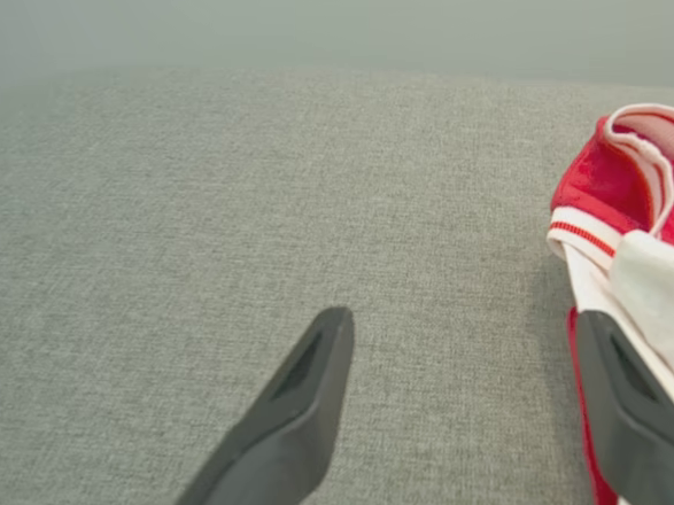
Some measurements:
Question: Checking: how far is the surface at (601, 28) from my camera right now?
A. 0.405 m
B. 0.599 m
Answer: B

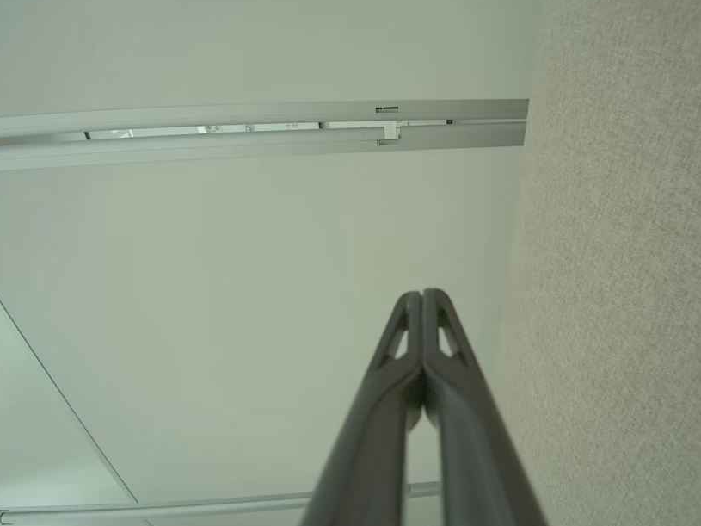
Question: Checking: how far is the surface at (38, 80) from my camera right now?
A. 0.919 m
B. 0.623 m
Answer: B

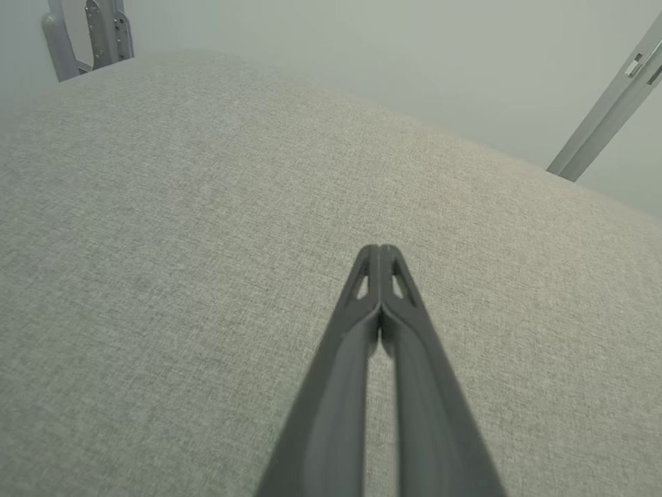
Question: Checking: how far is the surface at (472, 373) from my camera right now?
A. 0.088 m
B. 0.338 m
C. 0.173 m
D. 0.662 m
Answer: C

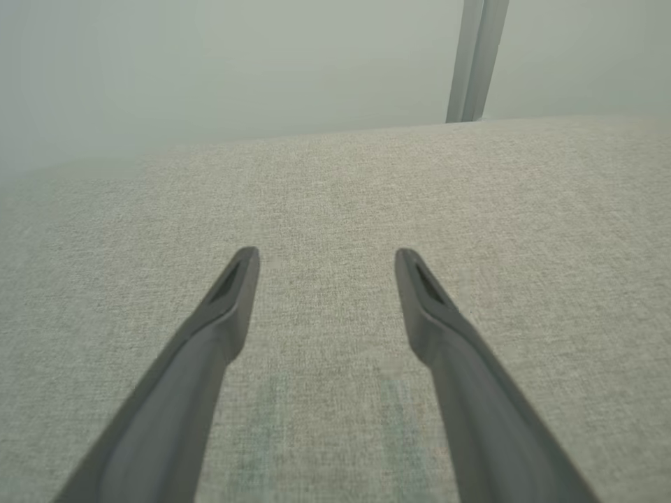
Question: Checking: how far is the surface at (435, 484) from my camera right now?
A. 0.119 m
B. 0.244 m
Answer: A

